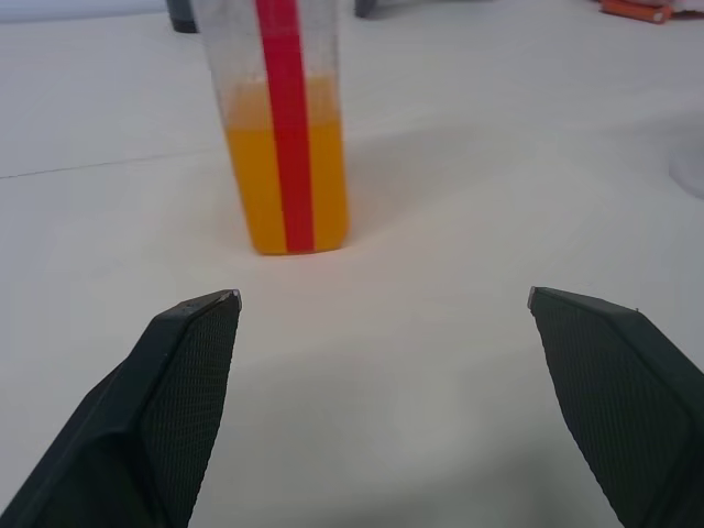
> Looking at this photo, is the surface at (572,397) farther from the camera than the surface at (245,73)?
No.
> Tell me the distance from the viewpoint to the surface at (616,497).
0.072 m.
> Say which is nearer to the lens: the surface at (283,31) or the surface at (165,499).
The surface at (165,499).
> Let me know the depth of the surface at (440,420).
0.127 m.
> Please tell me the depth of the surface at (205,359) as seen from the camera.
0.079 m.
